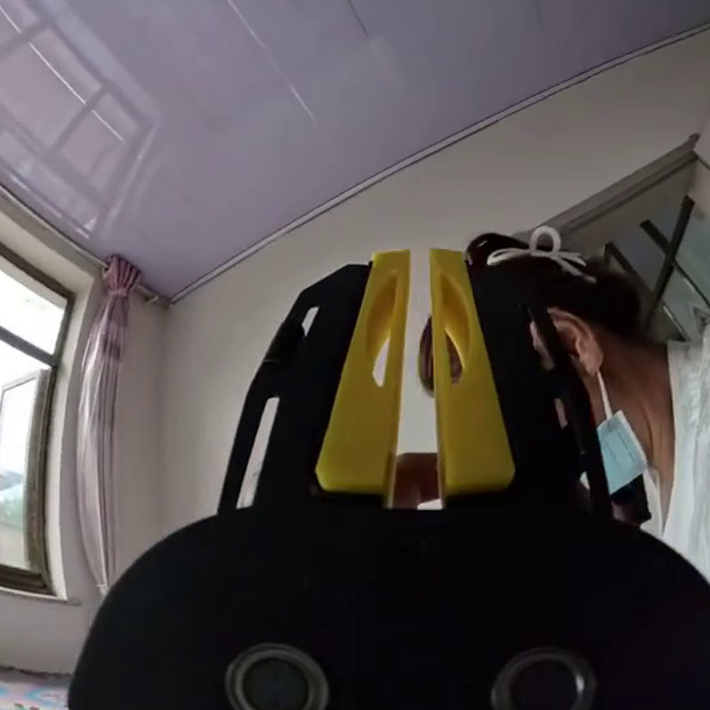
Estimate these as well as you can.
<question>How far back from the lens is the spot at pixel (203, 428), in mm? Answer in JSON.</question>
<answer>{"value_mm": 2613}</answer>
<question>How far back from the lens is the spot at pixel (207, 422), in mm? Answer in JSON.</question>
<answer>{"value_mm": 2614}</answer>
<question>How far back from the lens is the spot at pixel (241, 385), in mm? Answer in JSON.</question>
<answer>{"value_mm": 2551}</answer>
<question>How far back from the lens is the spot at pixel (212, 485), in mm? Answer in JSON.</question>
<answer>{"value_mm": 2395}</answer>
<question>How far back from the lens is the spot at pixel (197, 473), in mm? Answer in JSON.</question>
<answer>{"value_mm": 2495}</answer>
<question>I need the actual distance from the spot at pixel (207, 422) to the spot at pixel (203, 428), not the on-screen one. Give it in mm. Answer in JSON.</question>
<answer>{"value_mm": 52}</answer>
